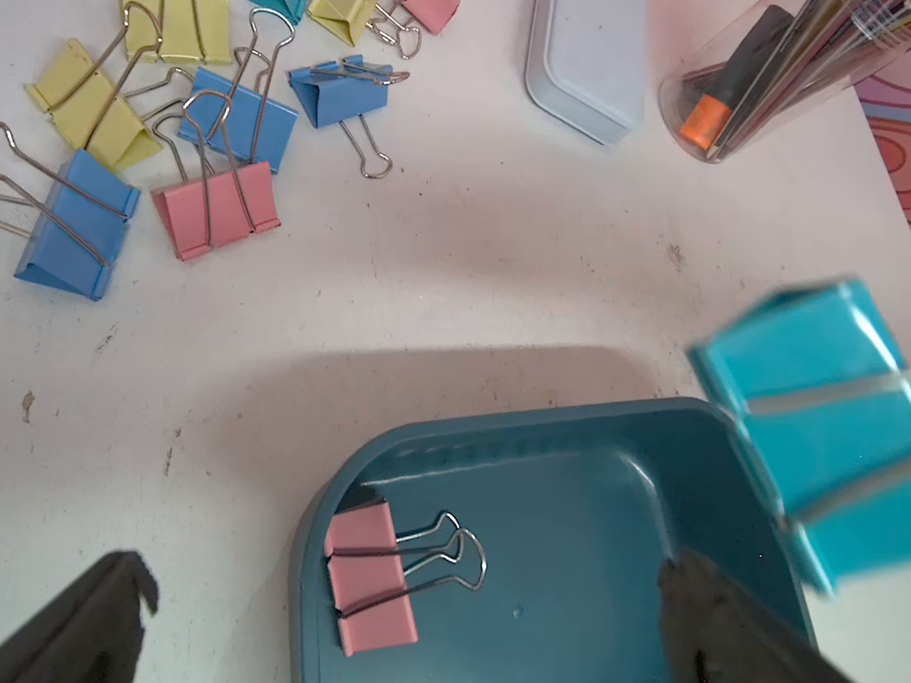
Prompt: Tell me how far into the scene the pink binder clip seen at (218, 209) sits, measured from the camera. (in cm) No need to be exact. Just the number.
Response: 26

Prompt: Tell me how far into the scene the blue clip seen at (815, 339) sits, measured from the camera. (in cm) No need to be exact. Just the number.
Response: 11

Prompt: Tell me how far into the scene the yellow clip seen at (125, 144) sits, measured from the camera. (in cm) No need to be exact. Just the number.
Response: 25

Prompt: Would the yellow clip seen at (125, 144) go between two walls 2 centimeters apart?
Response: No

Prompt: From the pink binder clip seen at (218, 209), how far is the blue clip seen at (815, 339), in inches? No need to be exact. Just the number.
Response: 9

